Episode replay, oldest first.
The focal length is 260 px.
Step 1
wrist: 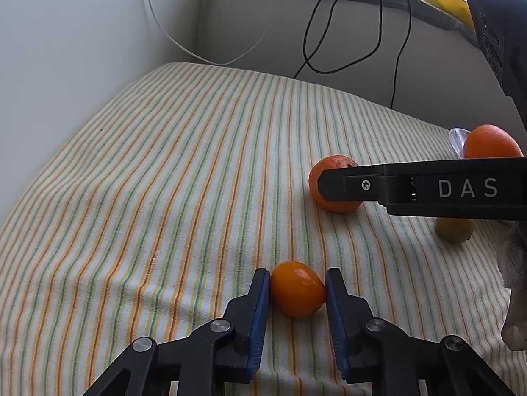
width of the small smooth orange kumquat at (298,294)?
roughly 2.4 cm
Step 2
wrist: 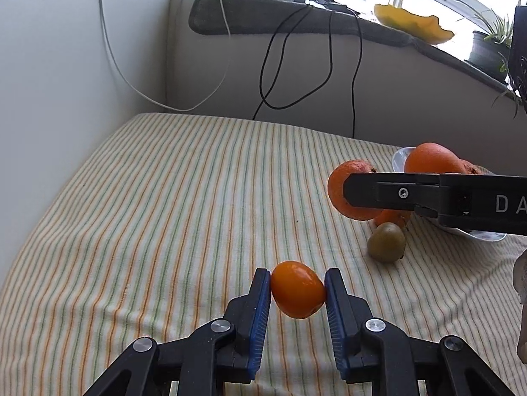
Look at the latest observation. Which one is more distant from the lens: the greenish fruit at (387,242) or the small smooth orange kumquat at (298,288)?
Looks like the greenish fruit.
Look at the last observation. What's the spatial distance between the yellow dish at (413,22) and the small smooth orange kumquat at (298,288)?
Estimated: 54.9 cm.
